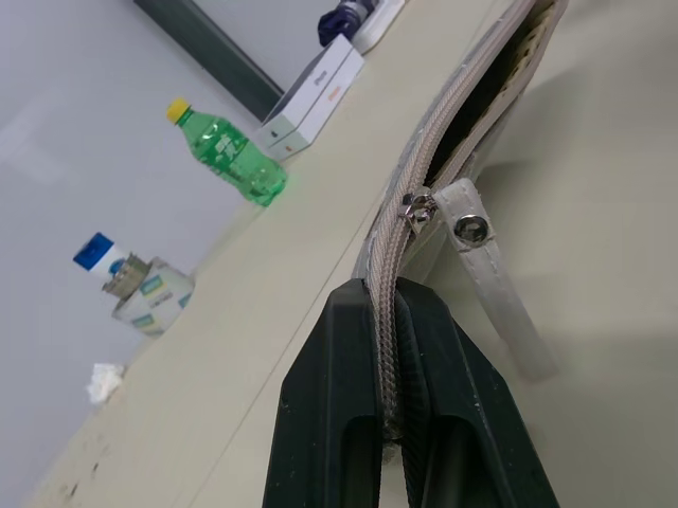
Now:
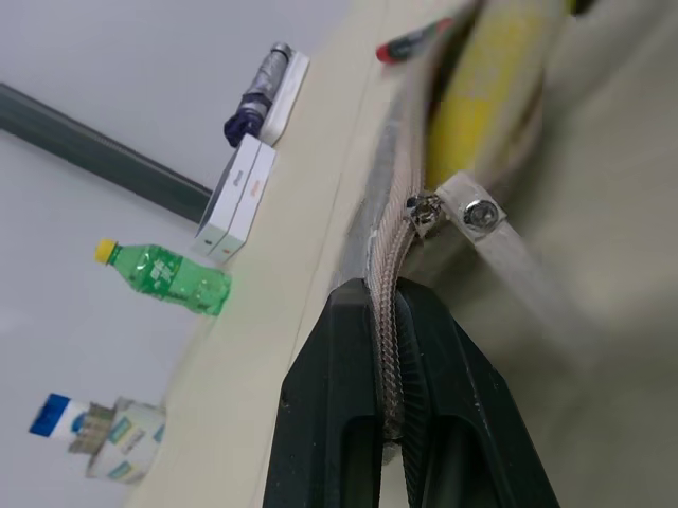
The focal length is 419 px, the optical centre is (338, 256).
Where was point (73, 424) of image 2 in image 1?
[112, 267]
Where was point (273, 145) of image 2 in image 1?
[364, 54]
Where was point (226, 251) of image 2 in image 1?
[288, 148]
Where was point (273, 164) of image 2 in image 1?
[359, 73]
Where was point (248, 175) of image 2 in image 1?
[331, 77]
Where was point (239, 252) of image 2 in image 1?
[302, 153]
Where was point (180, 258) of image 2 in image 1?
[246, 140]
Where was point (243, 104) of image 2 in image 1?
[344, 2]
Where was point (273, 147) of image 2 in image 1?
[363, 56]
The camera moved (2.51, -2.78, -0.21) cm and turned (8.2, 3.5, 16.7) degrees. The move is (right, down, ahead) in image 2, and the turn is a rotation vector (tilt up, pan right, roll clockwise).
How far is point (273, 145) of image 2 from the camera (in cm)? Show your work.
Same point in image 1: (364, 54)
Lens distortion: small
With the camera's turn undone = (364, 54) rotated by (-8.2, -3.5, -16.7) degrees = (290, 127)
Parallax in y = 127 - 145 = -18 px
Pixels from centre = 127 - 256 = -129 px
Depth = (focal length * move down - pixels from centre * move ahead) / parallax = (419 * (-2.78) - (-129) * (-0.21)) / (-18) = (-1164.82 - 27.09) / (-18) = -1191.91 / (-18) = 66.2 cm
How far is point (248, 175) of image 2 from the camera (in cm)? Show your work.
Same point in image 1: (331, 77)
Lens distortion: small
With the camera's turn undone = (331, 77) rotated by (-8.2, -3.5, -16.7) degrees = (266, 155)
Parallax in y = 155 - 175 = -20 px
Pixels from centre = 155 - 256 = -101 px
Depth = (focal length * move down - pixels from centre * move ahead) / parallax = (419 * (-2.78) - (-101) * (-0.21)) / (-20) = (-1164.82 - 21.21) / (-20) = -1186.03 / (-20) = 59.3 cm
